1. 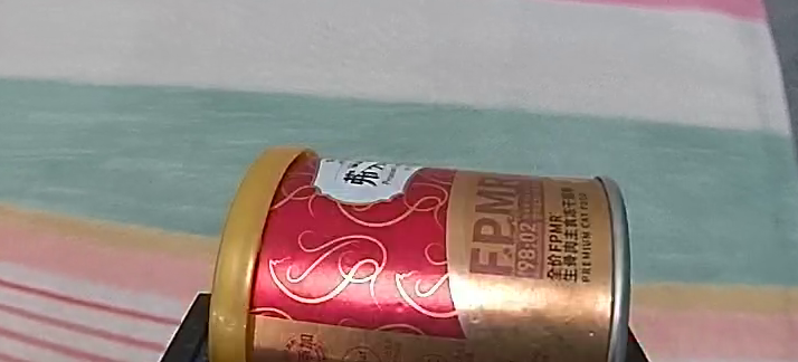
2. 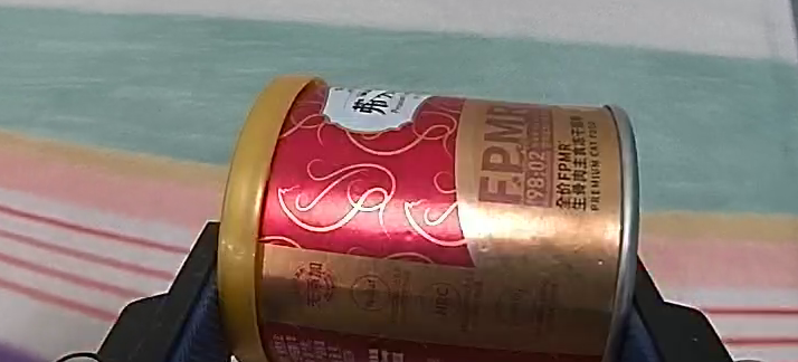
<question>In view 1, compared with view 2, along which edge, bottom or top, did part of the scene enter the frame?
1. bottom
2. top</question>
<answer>2. top</answer>
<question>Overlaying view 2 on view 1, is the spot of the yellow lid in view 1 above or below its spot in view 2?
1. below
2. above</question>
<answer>1. below</answer>
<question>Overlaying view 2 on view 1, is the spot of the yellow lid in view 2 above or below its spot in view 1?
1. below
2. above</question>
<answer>2. above</answer>
